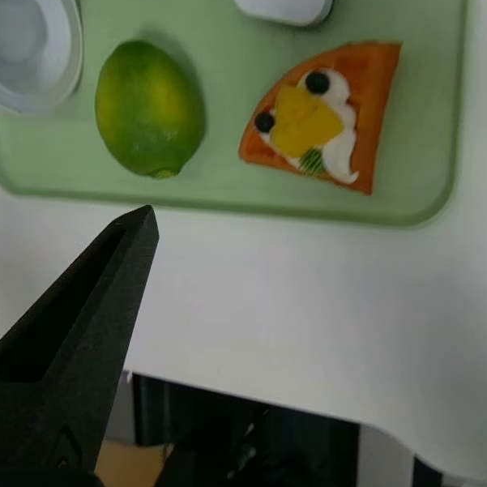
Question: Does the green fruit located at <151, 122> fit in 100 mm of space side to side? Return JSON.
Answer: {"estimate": true}

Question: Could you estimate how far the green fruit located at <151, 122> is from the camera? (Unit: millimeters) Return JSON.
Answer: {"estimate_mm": 317}

